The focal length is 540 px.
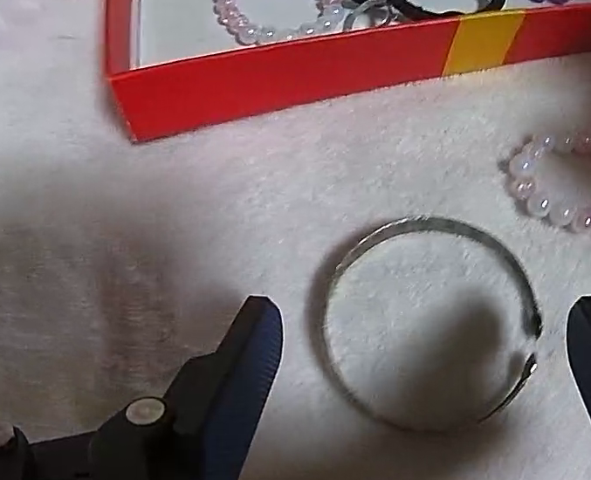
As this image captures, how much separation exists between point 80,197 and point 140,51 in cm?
6.3

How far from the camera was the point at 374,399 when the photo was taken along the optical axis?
13.8 cm

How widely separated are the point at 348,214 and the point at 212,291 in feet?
0.154

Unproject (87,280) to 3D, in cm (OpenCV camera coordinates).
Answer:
(-6.5, 1.4, 15.7)

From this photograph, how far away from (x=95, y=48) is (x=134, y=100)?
0.220 ft

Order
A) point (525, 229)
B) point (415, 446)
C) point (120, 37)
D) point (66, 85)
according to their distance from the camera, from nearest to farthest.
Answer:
1. point (415, 446)
2. point (525, 229)
3. point (120, 37)
4. point (66, 85)

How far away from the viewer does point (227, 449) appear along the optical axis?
0.086 m

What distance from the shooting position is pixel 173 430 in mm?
81

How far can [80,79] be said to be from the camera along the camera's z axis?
19.7 cm

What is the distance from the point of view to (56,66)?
20.2 centimetres

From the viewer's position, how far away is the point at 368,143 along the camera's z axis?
6.74 inches

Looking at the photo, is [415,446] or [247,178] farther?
[247,178]

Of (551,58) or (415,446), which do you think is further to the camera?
(551,58)

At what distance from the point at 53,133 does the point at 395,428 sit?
15.4 centimetres

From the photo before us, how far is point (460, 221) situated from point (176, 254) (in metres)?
0.086

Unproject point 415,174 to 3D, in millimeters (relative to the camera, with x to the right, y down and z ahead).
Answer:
(38, -21, 165)

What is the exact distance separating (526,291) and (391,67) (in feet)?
0.282

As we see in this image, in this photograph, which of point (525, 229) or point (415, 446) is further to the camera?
point (525, 229)

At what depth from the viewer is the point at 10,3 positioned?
22.4 centimetres

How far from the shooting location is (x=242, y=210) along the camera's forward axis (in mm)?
165

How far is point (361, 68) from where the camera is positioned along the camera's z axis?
168 millimetres

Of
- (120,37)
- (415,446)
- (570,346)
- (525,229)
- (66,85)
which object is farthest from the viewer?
(66,85)

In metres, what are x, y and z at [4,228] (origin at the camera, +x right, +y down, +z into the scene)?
(-0.102, -0.001, 0.167)
